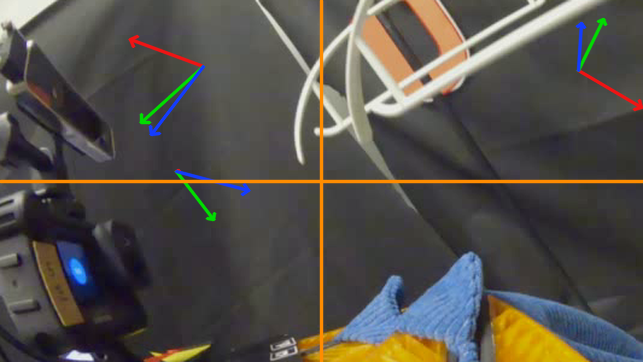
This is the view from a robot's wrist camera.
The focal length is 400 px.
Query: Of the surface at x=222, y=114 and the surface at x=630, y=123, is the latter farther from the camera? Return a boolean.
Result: false
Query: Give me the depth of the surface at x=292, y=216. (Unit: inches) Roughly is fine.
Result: 41 inches
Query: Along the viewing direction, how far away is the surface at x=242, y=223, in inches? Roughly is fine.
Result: 44 inches
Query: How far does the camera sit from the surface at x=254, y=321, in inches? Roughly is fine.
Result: 43 inches
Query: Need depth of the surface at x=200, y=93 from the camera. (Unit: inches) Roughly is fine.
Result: 41 inches
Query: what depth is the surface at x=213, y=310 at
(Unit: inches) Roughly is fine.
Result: 42 inches
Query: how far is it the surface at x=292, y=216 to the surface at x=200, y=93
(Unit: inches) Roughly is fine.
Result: 18 inches
